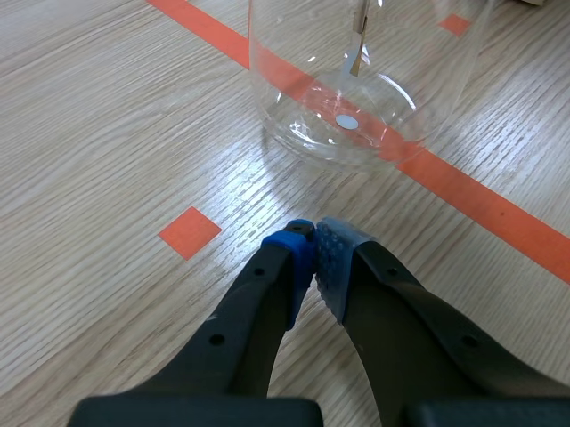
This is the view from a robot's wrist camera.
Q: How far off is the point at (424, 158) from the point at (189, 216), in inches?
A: 4.4 inches
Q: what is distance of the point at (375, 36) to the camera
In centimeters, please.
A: 21.8 centimeters
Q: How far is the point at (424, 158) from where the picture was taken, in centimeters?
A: 16.7 centimeters
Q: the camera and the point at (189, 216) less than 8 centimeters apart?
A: no
